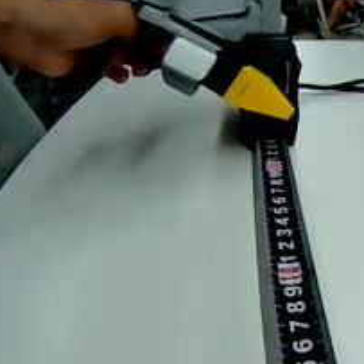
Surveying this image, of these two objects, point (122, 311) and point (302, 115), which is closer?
point (122, 311)

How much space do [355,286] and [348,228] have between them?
45mm

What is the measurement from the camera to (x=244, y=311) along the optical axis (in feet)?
0.563

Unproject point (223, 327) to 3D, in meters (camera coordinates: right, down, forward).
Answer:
(0.018, 0.067, 0.168)

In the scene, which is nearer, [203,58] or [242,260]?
[242,260]

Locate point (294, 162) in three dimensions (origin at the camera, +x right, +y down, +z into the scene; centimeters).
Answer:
(8.2, -1.5, 27.4)

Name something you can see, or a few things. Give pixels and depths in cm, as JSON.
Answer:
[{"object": "blade", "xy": [298, 323], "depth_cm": 14.2}, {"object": "case", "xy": [264, 72], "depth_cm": 27.5}]

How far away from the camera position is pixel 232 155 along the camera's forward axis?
0.301 meters

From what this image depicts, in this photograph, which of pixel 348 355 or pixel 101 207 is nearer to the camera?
pixel 348 355

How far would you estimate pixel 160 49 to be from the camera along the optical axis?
28.8cm

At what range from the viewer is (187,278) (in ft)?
0.655

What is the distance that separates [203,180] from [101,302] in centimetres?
11.7

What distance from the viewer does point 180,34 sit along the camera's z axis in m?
0.271

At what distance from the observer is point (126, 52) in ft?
0.988

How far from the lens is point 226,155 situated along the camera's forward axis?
30.4 centimetres

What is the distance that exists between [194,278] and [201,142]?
0.520 ft

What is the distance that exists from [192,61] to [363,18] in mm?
4702

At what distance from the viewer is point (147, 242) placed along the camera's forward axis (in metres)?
0.234
